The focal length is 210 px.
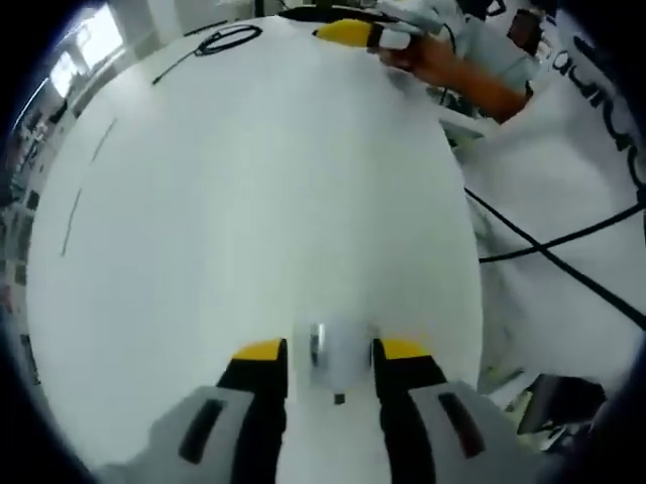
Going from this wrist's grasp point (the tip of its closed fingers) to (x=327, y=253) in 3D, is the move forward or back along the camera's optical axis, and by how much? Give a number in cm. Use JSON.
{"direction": "forward", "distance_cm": 3.0}

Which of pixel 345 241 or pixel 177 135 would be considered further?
pixel 177 135

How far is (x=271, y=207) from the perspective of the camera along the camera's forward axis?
162 mm

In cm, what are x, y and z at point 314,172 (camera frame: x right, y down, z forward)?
(-1.1, -5.8, 17.3)

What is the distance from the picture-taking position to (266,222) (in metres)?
0.159

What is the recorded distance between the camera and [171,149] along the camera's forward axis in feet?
0.588

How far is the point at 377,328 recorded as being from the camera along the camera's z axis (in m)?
0.140

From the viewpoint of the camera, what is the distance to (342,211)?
0.537 feet

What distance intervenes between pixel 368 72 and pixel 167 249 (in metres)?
0.331

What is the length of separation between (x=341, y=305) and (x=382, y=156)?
13.4 centimetres

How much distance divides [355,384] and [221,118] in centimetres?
29.0

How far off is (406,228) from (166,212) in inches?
8.54

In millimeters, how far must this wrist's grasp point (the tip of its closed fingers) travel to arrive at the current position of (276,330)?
38

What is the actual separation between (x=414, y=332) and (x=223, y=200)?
0.186 m

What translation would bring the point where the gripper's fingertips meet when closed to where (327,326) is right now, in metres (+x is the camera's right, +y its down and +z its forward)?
(0.003, 0.008, 0.015)

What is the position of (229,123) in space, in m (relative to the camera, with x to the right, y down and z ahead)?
(-0.107, -0.129, 0.189)

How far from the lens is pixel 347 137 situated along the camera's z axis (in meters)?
0.186

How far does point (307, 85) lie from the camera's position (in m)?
0.212

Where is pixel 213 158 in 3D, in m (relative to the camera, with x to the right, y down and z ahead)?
(-0.111, -0.081, 0.175)

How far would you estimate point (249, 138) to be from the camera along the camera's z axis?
0.598ft

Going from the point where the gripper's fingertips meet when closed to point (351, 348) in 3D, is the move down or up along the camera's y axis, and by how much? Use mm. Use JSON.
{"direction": "down", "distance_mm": 24}

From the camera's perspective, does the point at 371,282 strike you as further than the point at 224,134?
No

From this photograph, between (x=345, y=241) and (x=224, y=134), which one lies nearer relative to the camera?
(x=345, y=241)

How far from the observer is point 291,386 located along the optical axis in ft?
0.410

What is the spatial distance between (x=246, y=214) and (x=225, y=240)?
2.7 cm
